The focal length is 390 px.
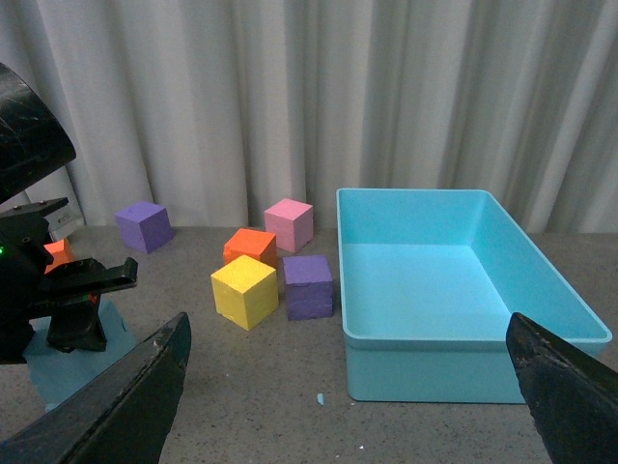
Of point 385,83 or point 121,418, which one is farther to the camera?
point 385,83

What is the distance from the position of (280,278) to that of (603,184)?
593 mm

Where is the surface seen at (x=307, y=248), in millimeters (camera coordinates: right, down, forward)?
(-4, 21, 663)

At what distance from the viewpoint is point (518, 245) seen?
0.500 meters

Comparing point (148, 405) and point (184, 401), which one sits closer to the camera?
point (148, 405)

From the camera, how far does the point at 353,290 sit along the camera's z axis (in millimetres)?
551

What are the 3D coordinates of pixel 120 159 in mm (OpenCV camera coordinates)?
(-323, -131, 653)

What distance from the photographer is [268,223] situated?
0.654 metres

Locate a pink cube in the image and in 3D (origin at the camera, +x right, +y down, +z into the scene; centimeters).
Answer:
(291, 225), at (-3.0, -1.8, 62.7)

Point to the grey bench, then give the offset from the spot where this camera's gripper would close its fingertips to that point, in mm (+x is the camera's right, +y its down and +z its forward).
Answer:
(242, 396), offset (-78, 146, 302)

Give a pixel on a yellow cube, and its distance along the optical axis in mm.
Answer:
(243, 291), 457 mm

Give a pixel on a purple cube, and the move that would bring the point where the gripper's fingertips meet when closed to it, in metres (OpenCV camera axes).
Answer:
(309,286), offset (-0.008, 0.039, 0.376)

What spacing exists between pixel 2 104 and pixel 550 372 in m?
0.252

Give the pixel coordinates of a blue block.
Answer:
(72, 362)

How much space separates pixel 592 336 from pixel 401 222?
1.074 feet

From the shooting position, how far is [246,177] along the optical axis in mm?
722

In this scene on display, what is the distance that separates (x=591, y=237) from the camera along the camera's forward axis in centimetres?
69.3

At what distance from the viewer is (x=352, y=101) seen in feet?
2.082

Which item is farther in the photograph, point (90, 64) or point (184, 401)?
point (90, 64)

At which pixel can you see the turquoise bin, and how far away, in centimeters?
(435, 371), 36.0 centimeters

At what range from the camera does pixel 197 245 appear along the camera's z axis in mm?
666

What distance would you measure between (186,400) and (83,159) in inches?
18.42

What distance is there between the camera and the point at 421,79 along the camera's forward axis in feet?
2.077
